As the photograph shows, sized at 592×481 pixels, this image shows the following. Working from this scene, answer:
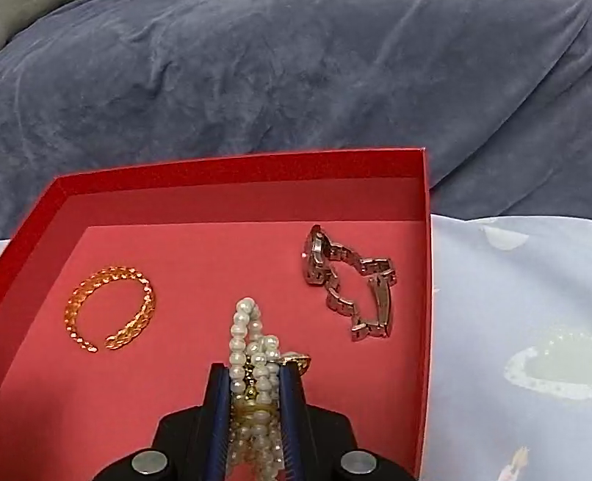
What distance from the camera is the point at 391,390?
7.29 inches

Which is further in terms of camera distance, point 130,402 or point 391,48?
point 391,48

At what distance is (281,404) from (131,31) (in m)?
0.762

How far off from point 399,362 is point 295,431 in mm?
118

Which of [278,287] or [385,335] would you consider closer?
[385,335]

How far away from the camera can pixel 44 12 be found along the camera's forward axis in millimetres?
907

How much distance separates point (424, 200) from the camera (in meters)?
0.196

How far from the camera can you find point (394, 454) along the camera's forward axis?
0.541 feet

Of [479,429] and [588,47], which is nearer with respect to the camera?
[479,429]

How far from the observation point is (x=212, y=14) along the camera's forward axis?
63.7 centimetres

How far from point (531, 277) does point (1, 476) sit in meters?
0.296

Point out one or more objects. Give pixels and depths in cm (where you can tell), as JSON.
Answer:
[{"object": "dark metal watch", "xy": [352, 281], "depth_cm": 22.9}, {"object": "pearl bracelet", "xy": [253, 362]}, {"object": "gold chain bangle", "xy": [112, 316]}, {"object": "red tray", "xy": [419, 355]}]

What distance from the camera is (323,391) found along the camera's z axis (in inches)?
7.57

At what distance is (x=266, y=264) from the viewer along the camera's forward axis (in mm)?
249

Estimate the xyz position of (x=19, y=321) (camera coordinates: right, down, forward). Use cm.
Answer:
(-17.4, 5.0, 24.4)

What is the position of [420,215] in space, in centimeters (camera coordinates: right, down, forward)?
(6.8, -1.4, 23.9)

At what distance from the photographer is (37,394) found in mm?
216

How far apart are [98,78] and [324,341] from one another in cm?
69.5
